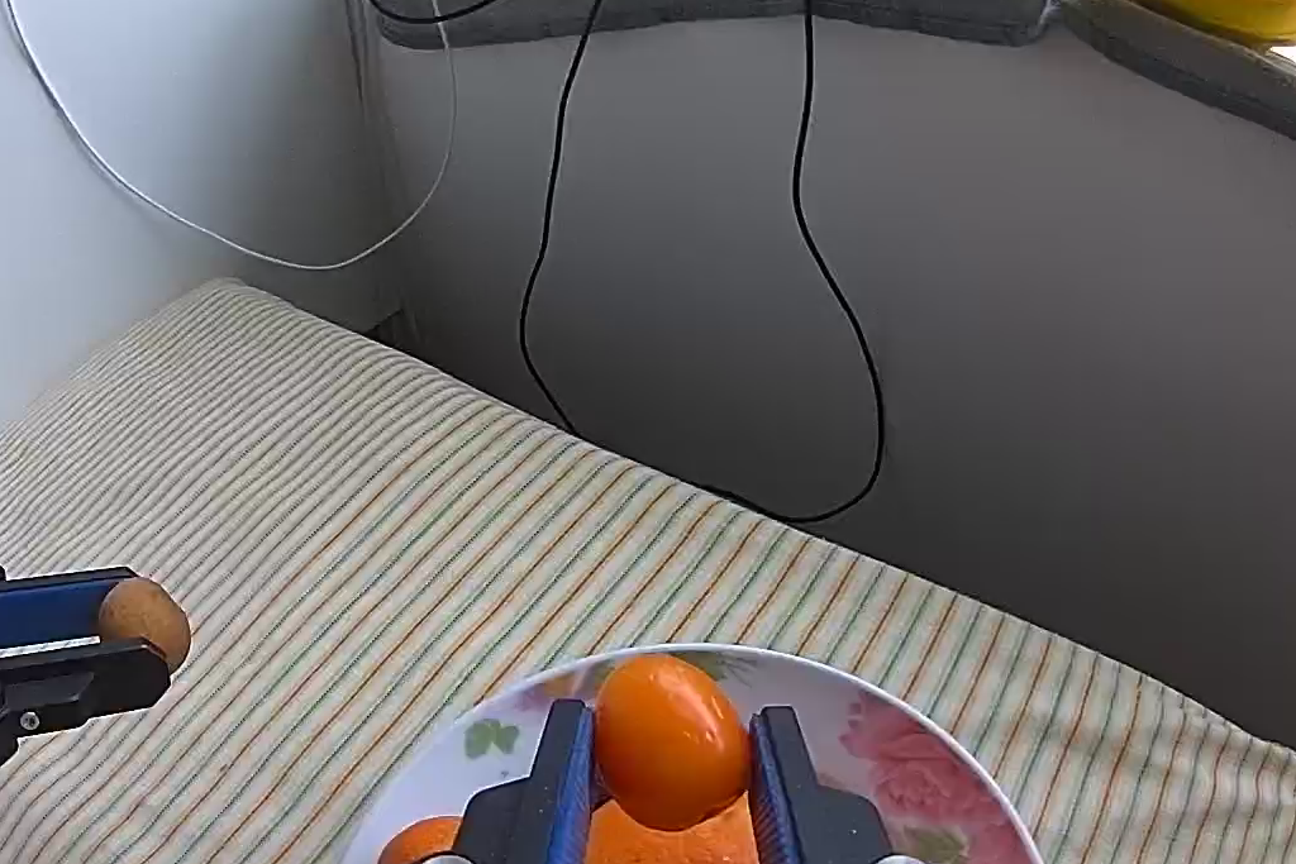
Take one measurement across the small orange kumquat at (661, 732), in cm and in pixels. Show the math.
Actual span ≈ 2.7 cm
Endpoints: (626, 661), (705, 819)
Span in pixels = √((705 − 626)² + (819 − 661)²) = 177 px
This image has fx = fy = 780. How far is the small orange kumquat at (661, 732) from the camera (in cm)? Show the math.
Distance = focal length × actual span / span in pixels = 780 × 2.7 / 177 = 11.9 cm
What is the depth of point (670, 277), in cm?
45.0
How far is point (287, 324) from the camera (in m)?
0.394
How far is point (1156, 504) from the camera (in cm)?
36.5
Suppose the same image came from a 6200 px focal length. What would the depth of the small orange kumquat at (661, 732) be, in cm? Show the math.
Distance = focal length × actual span / span in pixels = 6200 × 2.7 / 177 = 94.6 cm
